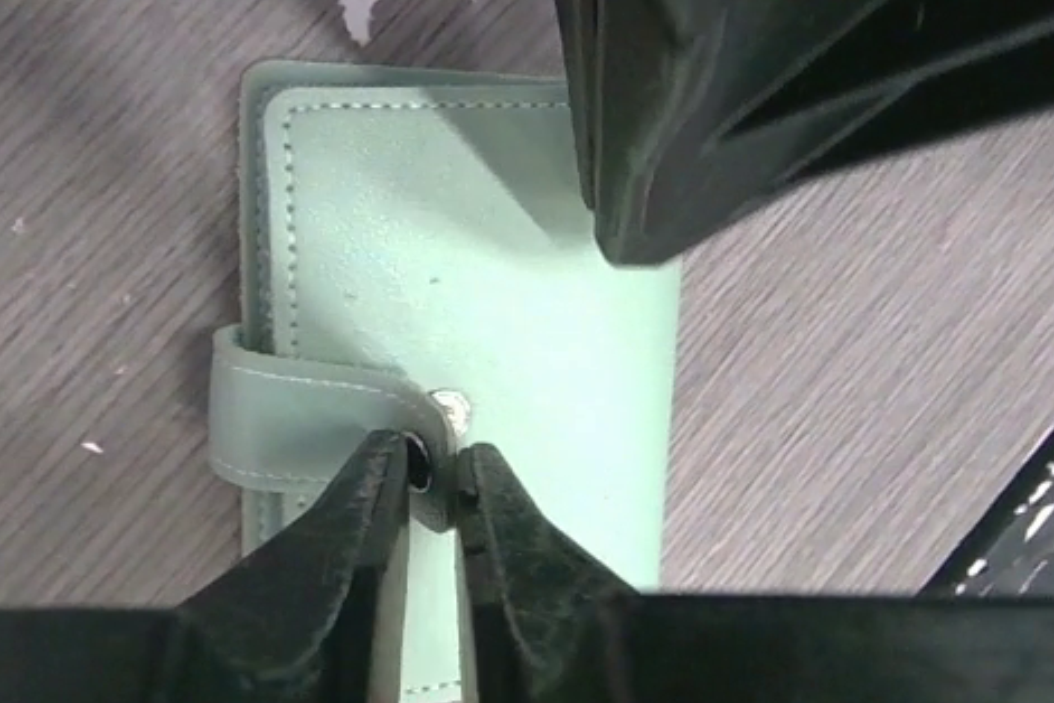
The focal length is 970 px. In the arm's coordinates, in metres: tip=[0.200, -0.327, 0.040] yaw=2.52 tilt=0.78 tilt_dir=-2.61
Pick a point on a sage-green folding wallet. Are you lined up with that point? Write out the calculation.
Sage-green folding wallet: pixel (446, 323)
Where the gripper would land if lowered straight down: (376, 418)
Error right in the picture ~ 0.005 m
Error up in the picture ~ 0.019 m
Picture right, in the arm's axes = (cos(yaw), sin(yaw)) = (cos(2.52), sin(2.52)) = (-0.813, 0.582)
Picture up, in the arm's axes = (-sin(yaw), cos(yaw)) = (-0.582, -0.813)
Move = error right * picture right + error up * picture up = 0.005 * (-0.813, 0.582) + 0.019 * (-0.582, -0.813) = (-0.015, -0.013) m
New position = tip + move = (0.200, -0.327) + (-0.015, -0.013) = (0.185, -0.340) m
Distance to move = sqrt((-0.015)**2 + (-0.013)**2) = 0.01985 m
Lined up (within 0.02 m)? 0.01985 < 0.02, so yes
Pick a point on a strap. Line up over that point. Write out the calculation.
Strap: pixel (294, 410)
Where the gripper would land if lowered straight down: (376, 418)
Error right in the picture ~ -0.019 m
Error up in the picture ~ 0.008 m
Picture right, in the arm's axes = (cos(yaw), sin(yaw)) = (cos(2.52), sin(2.52)) = (-0.813, 0.582)
Picture up, in the arm's axes = (-sin(yaw), cos(yaw)) = (-0.582, -0.813)
Move = error right * picture right + error up * picture up = -0.019 * (-0.813, 0.582) + 0.008 * (-0.582, -0.813) = (0.011, -0.018) m
New position = tip + move = (0.200, -0.327) + (0.011, -0.018) = (0.211, -0.345) m
Distance to move = sqrt(0.011**2 + (-0.018)**2) = 0.021 m
Lined up already (within 0.02 m)? 0.021 >= 0.02, so no
